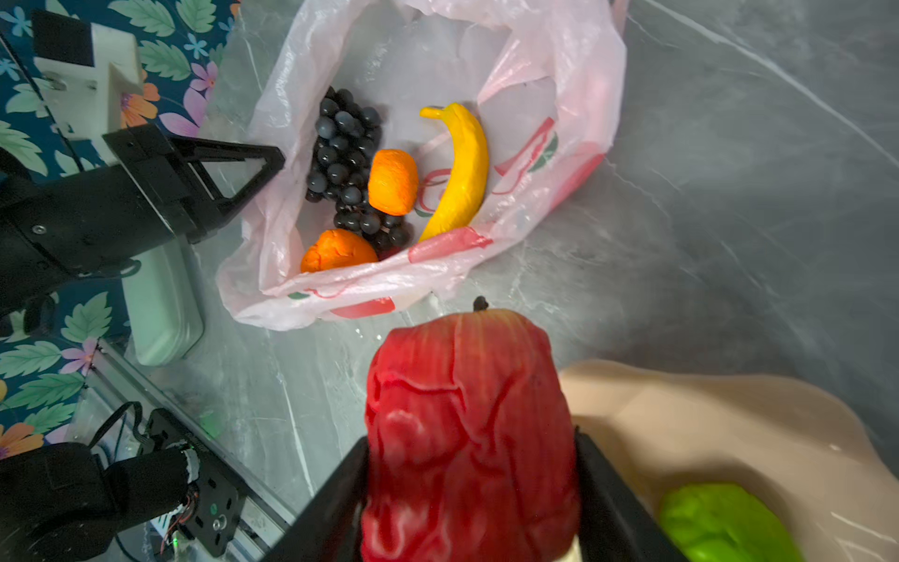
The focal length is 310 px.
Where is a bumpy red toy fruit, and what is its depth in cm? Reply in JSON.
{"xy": [466, 389], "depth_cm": 7.6}
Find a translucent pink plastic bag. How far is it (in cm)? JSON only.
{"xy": [573, 73], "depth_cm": 16.8}
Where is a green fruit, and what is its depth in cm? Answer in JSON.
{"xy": [725, 523], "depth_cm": 14.8}
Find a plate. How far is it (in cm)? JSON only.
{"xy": [704, 413], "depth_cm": 17.2}
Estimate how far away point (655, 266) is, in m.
0.225
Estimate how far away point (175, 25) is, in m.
0.505
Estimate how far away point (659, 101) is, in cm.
24.1
